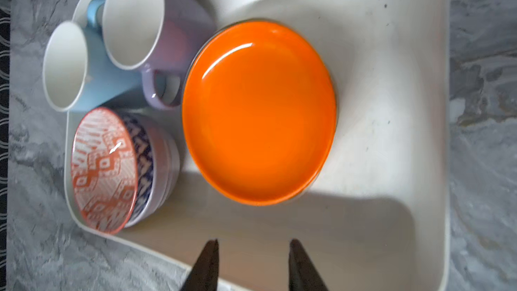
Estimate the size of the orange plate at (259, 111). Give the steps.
Actual size ≈ 15.0 cm
Opposite edges: (259, 21), (259, 205)
Size in pixels = 205 - 21 = 184 px
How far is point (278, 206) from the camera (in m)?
0.237
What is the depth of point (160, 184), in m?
0.234
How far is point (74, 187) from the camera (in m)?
0.261
